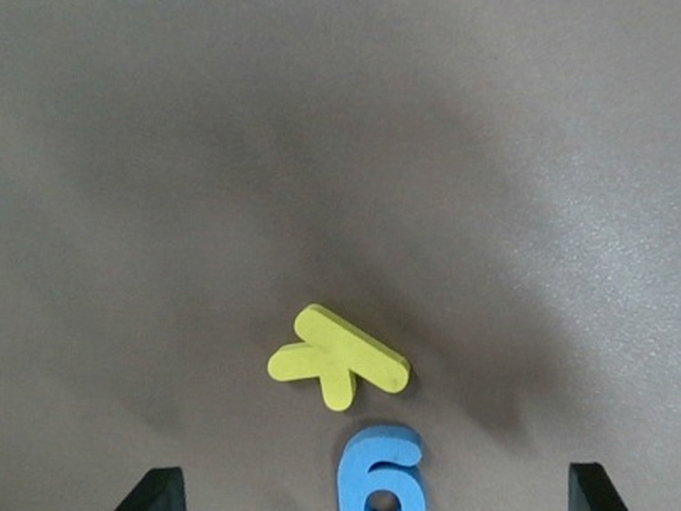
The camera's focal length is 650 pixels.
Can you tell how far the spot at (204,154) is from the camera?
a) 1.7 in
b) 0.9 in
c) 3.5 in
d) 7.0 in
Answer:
d
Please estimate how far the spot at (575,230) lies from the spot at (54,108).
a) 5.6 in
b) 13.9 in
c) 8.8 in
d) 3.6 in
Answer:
a
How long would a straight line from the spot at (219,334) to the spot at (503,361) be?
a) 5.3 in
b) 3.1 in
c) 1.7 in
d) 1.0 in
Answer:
b
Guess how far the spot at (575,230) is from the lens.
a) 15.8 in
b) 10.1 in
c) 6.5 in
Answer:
c
